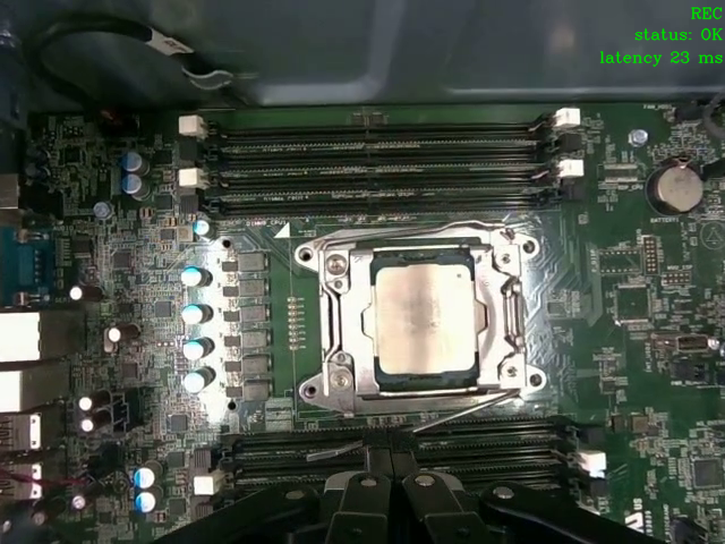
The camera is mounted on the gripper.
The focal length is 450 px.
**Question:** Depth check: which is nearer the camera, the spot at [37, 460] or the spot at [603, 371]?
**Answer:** spot at [37, 460]

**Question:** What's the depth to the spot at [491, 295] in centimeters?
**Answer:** 18.5

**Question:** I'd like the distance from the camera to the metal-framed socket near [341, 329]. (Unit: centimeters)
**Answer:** 18.2

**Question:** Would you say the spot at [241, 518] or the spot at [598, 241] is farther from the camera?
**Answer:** spot at [598, 241]

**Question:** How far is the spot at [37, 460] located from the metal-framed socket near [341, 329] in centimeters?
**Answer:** 12.4

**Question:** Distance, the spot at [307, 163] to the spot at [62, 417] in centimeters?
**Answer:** 14.3

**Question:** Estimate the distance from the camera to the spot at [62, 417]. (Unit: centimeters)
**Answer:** 17.8

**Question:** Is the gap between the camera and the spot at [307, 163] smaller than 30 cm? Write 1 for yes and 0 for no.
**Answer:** 1

